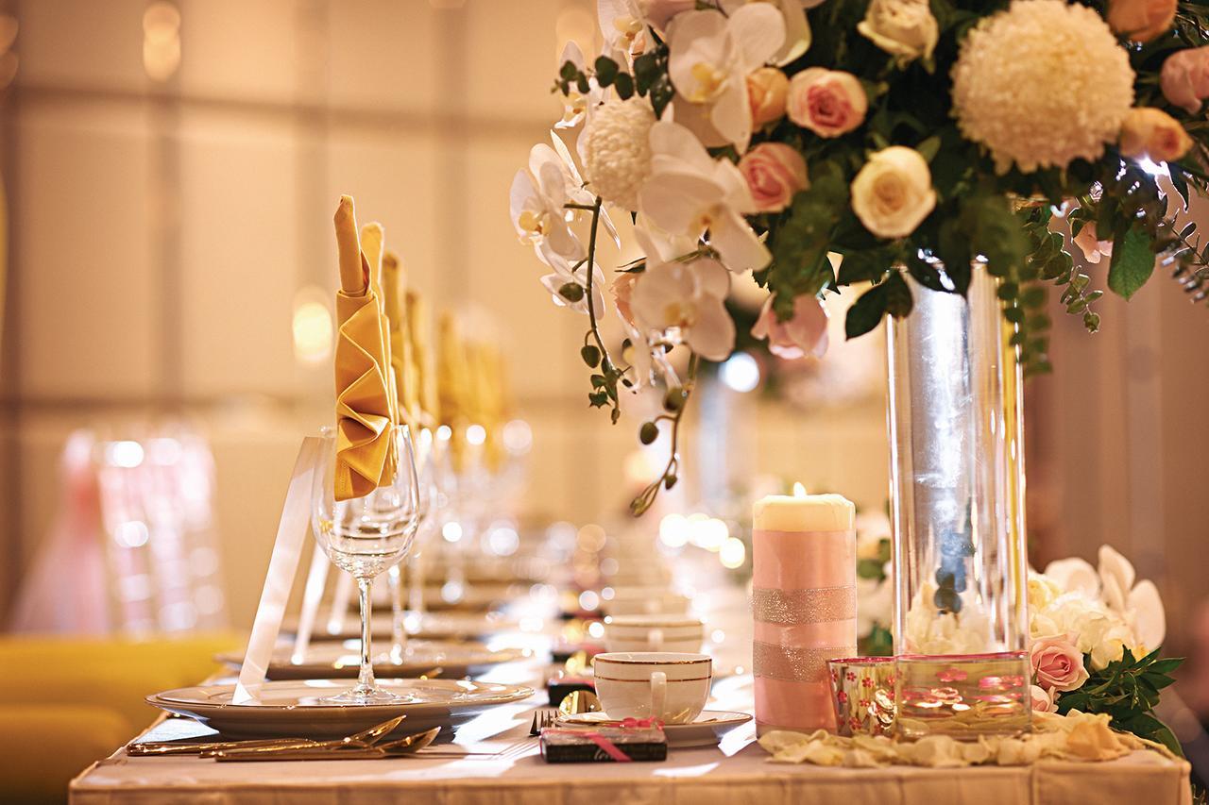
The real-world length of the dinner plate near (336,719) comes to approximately 0.27 m.
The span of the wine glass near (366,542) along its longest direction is 0.20 m.
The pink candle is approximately 0.07 m in width.
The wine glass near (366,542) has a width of 0.07 m.
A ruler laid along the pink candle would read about 0.16 m.
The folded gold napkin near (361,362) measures 0.04 m across.
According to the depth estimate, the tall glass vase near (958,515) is 1.45 m from the camera.
